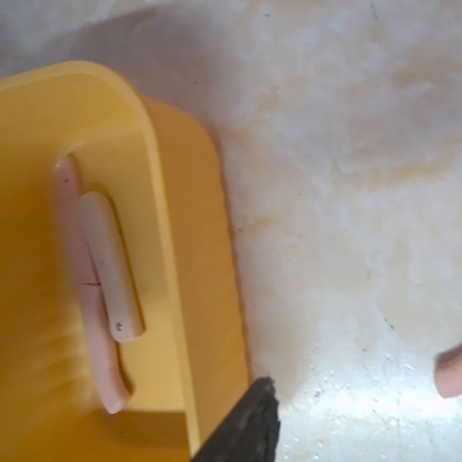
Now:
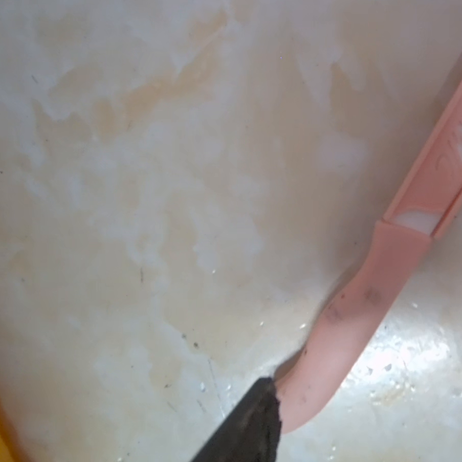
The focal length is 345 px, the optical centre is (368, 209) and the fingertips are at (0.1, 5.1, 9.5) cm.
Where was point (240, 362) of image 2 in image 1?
[419, 345]
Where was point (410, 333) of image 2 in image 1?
out of view
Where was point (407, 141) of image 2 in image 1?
out of view
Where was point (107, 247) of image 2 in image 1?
[351, 253]
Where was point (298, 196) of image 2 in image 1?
out of view
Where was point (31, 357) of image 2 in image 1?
[279, 311]
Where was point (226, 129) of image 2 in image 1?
[449, 200]
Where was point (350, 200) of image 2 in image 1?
out of view
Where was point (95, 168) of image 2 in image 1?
[359, 204]
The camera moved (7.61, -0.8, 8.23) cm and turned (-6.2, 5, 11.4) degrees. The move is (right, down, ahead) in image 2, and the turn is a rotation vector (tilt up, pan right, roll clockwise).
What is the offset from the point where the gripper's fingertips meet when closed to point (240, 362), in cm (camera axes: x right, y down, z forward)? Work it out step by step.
In image 1: (419, 345)
Lens distortion: small
With the camera's turn undone = (419, 345) rotated by (6.2, -5, -11.4) degrees = (409, 293)
Disparity in x = 409 − 240 = 169 px
Pixels from centre = 409 − 368 = 41 px
Depth = (focal length × move right − pixels from centre × move ahead) ÷ disparity = (345 × 7.61 − 41 × 8.23) ÷ 169 = (2625.45 − 337.43) ÷ 169 = 2288.02 ÷ 169 = 13.5 cm
Right of the camera ≈ -5.1 cm
Down from the camera ≈ 5.6 cm
Offset = (right, down, depth) − fingertips = (-5.1, 5.6, 13.5) − (0.1, 5.1, 9.5) = (-5.2, 0.5, 4.0) cm
Between the fingers? no
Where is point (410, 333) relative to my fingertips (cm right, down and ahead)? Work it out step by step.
In image 1: out of view, so can't triangulate
Depth by eye ≈ 12.7 cm
Right of the camera ≈ 1.5 cm
Down from the camera ≈ 4.3 cm
Offset = (right, down, depth) − fingertips = (1.5, 4.3, 12.7) − (0.1, 5.1, 9.5) = (1.4, -0.8, 3.2) cm
Between the fingers? no
